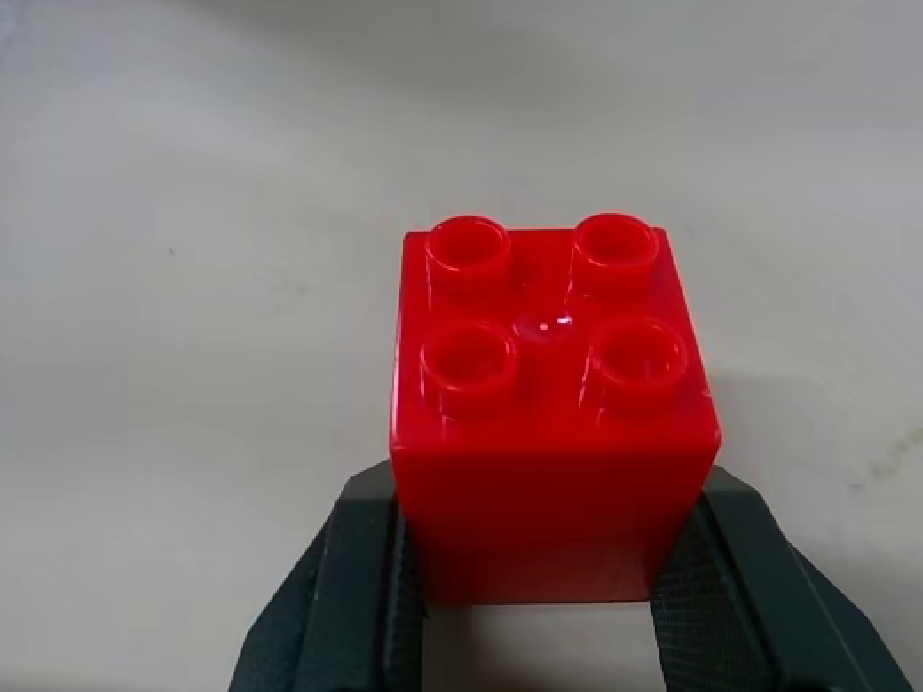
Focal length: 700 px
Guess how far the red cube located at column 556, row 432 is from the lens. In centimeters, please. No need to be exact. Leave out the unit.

7

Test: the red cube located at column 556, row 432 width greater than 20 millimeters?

Yes

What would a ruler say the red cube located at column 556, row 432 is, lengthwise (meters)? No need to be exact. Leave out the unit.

0.05

